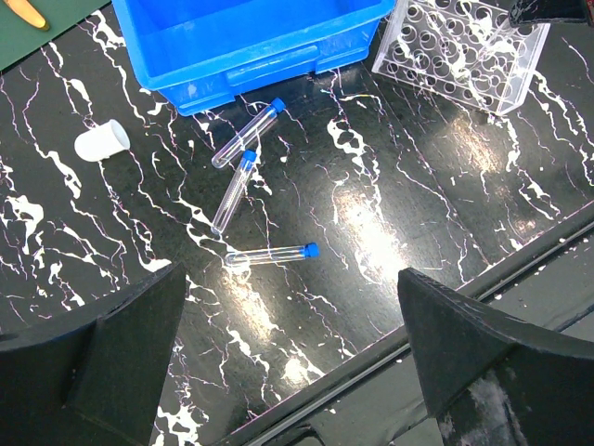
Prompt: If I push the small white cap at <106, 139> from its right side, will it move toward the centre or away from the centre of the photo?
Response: away from the centre

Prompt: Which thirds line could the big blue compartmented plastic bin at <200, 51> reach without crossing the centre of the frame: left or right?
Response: left

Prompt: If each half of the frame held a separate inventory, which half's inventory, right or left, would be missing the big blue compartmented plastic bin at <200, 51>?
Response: right

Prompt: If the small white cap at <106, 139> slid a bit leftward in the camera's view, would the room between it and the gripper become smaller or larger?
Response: larger

